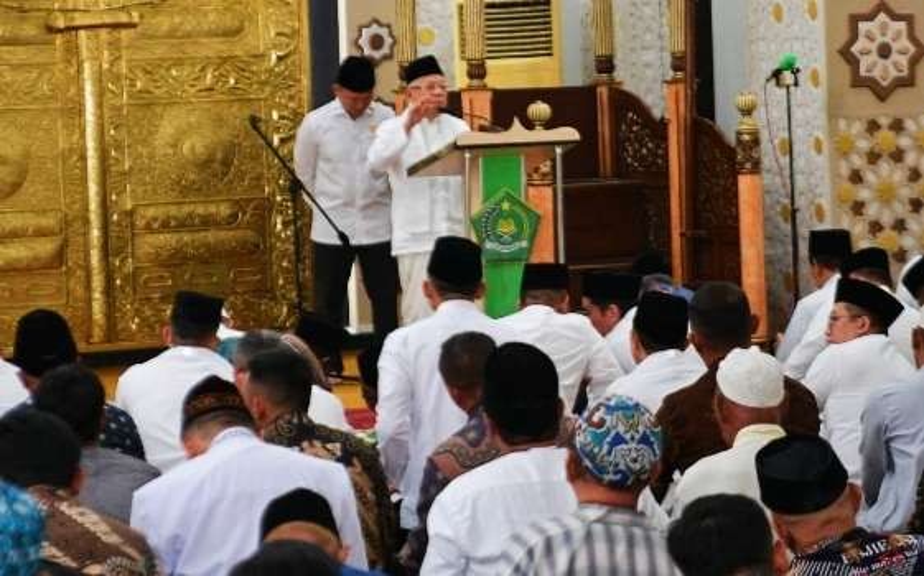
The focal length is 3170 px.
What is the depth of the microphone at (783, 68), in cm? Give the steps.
Opposite edges: (770, 71), (800, 71)
True size parallel to the image plane: about 17.6 cm
Size in the image = 800 - 770 = 30 px
Depth = focal length * true size / size in the image = 3170 * 17.6 / 30 = 1859.7 cm
